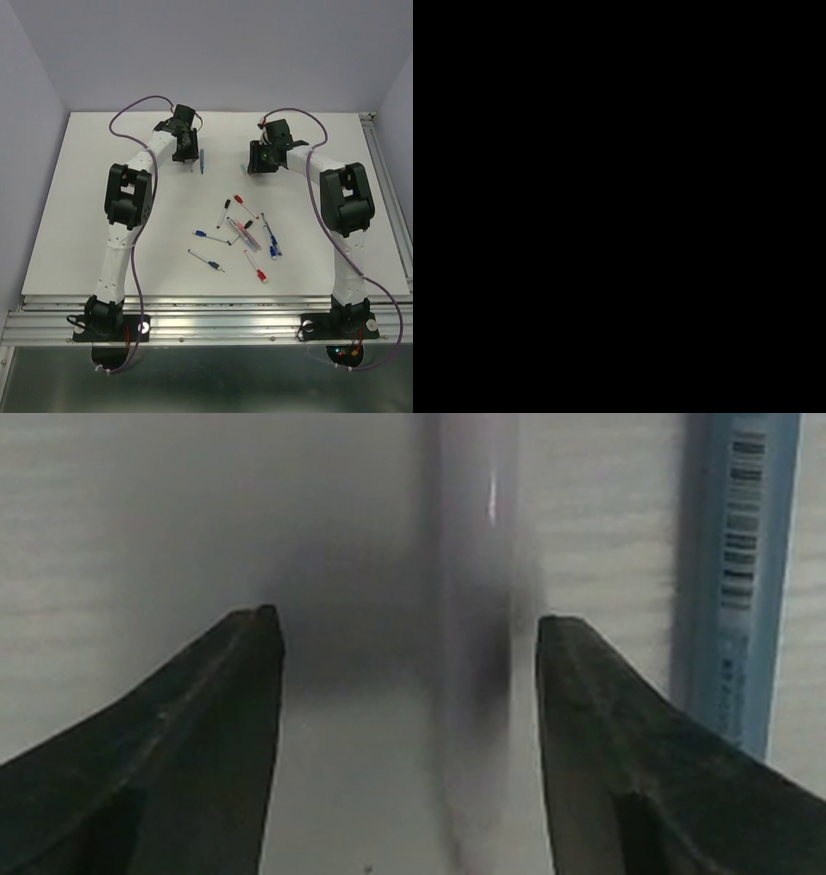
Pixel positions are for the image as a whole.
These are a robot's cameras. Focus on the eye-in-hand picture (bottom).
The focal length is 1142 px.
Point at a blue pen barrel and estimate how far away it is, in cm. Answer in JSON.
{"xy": [748, 495], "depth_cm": 14.6}
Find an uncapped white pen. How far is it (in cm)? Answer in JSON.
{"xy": [478, 582], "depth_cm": 15.0}
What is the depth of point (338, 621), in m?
0.15
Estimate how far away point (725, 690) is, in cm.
15.5
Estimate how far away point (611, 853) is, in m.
0.07
